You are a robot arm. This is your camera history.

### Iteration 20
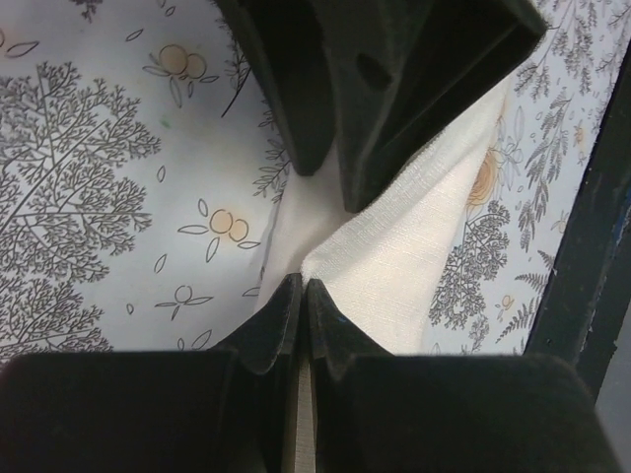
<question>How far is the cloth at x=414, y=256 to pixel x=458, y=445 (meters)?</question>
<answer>0.154m</answer>
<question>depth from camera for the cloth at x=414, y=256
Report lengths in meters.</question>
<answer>0.179m</answer>

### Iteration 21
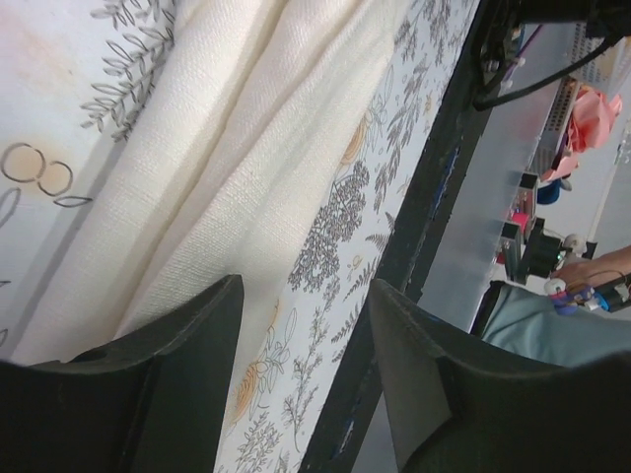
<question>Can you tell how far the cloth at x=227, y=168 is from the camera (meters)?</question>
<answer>0.125m</answer>
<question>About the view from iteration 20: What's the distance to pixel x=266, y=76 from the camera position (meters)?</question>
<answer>0.115m</answer>

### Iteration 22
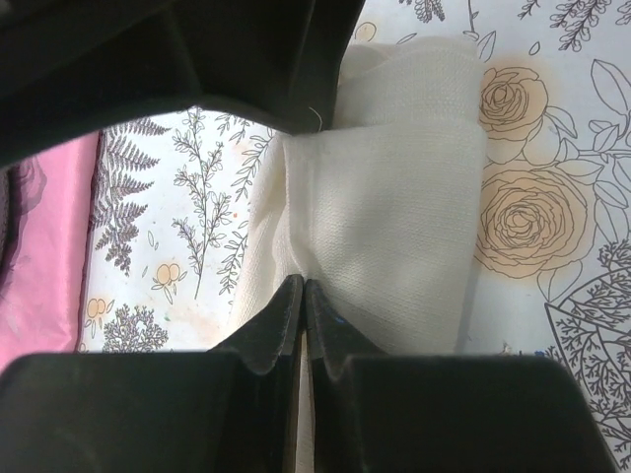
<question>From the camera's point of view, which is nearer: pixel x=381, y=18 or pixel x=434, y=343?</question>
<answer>pixel x=434, y=343</answer>
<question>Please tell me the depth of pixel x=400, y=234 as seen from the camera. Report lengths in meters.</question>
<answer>0.129m</answer>
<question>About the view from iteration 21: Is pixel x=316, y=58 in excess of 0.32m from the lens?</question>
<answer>nope</answer>
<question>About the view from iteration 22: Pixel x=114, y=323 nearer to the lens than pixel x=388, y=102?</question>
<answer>nope</answer>

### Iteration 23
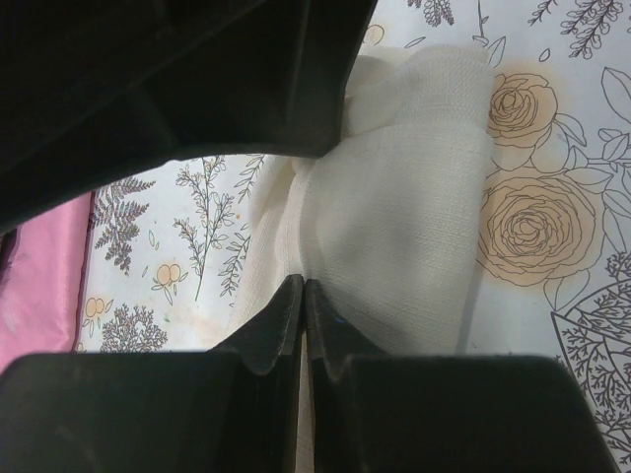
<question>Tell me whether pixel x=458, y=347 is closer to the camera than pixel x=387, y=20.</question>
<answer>yep</answer>
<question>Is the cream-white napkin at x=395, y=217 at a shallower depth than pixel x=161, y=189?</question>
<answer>yep</answer>
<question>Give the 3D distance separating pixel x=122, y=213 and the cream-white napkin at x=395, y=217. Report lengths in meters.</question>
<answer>0.160m</answer>
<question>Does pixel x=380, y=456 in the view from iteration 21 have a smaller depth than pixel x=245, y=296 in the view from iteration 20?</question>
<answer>nope</answer>
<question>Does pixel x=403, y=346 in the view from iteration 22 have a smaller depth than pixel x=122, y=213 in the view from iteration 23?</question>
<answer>yep</answer>

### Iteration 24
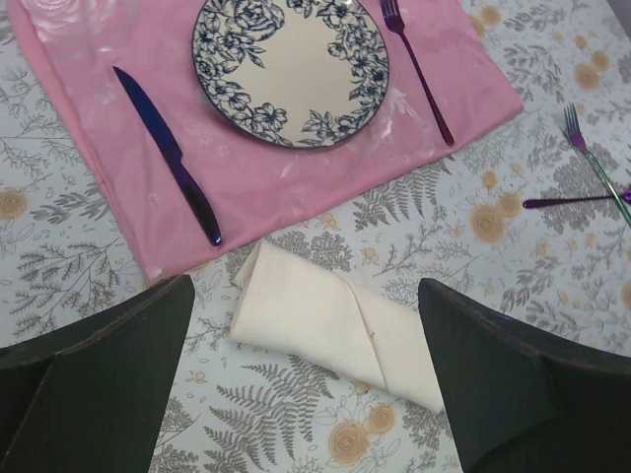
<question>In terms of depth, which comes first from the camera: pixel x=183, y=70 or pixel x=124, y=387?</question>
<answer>pixel x=124, y=387</answer>
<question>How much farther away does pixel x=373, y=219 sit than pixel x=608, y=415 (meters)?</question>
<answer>0.371m</answer>

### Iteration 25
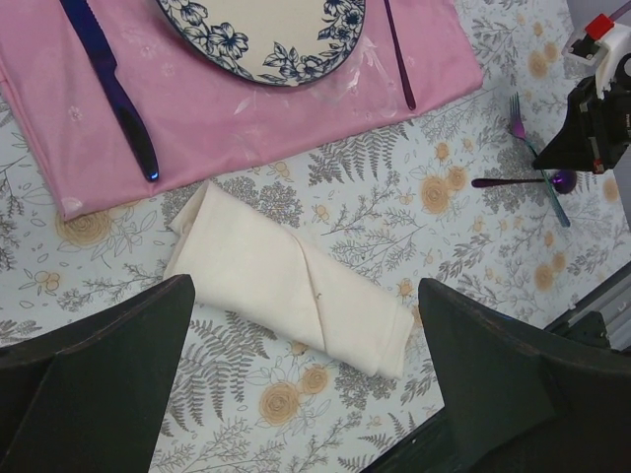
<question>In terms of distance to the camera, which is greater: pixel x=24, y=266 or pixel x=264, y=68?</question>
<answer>pixel x=264, y=68</answer>
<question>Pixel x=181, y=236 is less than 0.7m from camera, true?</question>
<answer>yep</answer>
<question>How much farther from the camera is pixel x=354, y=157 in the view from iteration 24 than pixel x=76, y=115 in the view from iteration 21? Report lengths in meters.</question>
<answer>0.324m</answer>
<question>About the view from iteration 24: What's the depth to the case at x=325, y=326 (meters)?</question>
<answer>0.361m</answer>
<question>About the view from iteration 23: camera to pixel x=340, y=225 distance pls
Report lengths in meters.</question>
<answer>0.140m</answer>
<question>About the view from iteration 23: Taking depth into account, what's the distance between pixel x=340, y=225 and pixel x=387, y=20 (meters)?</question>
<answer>0.089m</answer>
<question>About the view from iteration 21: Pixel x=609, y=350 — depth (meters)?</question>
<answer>0.857m</answer>
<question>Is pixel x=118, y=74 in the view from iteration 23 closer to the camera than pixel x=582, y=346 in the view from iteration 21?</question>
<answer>yep</answer>
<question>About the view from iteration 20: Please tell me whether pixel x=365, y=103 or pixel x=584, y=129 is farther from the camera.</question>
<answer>pixel x=584, y=129</answer>
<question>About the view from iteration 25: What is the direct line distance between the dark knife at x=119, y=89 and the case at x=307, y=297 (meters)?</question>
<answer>0.238m</answer>
